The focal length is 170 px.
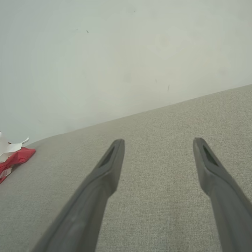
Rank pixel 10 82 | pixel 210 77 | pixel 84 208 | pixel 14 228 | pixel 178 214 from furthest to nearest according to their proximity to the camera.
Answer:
pixel 10 82
pixel 210 77
pixel 14 228
pixel 178 214
pixel 84 208

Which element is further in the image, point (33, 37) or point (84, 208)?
point (33, 37)

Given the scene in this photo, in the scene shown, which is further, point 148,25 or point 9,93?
point 9,93

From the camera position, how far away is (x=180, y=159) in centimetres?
23.9

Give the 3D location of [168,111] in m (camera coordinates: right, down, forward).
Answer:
(0.104, -0.036, 0.409)

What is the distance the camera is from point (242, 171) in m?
0.174

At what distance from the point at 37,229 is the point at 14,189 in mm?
166

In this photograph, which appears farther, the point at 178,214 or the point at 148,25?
the point at 148,25

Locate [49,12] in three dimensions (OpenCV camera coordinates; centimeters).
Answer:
(-23.3, -35.6, 61.6)

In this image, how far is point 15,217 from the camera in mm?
314

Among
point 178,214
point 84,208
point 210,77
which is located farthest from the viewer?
point 210,77

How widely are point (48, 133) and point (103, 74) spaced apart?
1.358 feet

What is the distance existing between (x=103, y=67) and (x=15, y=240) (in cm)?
53.2

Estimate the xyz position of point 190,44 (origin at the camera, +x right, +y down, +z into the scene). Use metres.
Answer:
(0.197, -0.251, 0.512)

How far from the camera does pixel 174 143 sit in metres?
0.278

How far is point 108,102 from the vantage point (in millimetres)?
703

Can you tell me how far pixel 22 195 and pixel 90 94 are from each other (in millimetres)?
434

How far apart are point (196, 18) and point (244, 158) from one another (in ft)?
1.501

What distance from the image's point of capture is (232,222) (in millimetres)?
53

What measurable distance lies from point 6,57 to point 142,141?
688mm

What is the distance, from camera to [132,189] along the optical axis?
9.39 inches

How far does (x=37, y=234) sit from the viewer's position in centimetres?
25.7

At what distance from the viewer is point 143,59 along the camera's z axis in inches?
22.94
